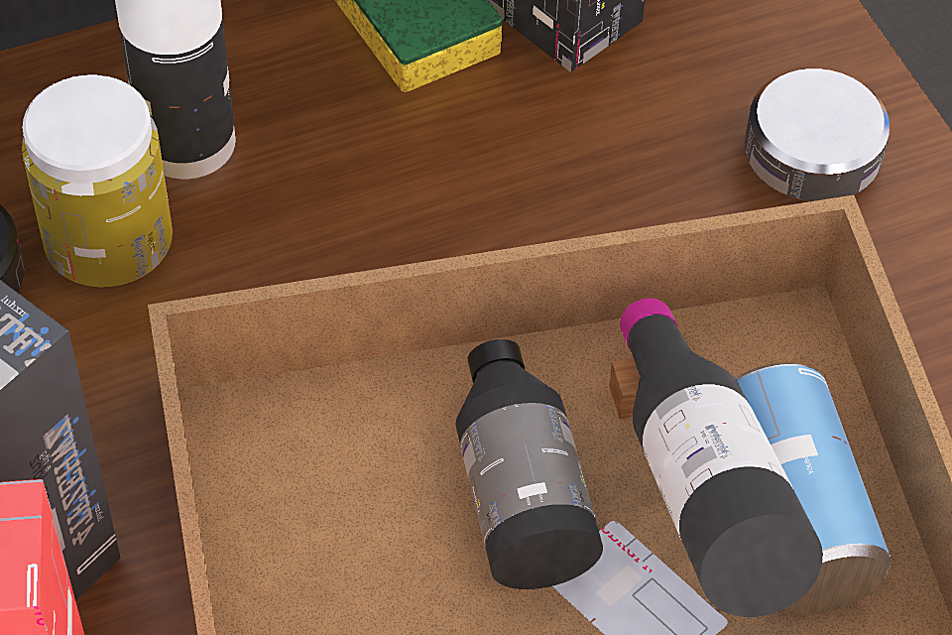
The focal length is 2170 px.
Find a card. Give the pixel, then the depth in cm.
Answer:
(638, 592), 115.8 cm

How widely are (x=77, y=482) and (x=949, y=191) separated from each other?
56.9cm

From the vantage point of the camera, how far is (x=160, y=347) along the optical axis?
3.800 feet

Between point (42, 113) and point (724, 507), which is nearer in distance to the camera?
point (724, 507)

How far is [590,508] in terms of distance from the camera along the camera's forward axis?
1.14m

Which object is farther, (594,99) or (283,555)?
(594,99)

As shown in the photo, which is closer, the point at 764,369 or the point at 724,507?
the point at 724,507

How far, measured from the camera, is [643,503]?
119.1 centimetres

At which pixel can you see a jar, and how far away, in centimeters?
(96, 181), 119.5 centimeters

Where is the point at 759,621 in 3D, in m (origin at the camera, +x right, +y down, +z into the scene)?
(0.150, 0.161, 1.150)

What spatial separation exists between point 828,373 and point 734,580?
0.813 ft

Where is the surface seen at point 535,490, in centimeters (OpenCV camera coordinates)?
(3.1, 9.0, 112.4)

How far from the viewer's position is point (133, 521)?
1182 mm

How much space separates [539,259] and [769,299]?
0.16m

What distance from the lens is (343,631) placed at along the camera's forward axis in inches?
44.95

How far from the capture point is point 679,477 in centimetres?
106.4

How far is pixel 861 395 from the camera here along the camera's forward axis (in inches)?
48.66

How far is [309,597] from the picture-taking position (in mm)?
1153

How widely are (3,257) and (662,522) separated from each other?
0.40m
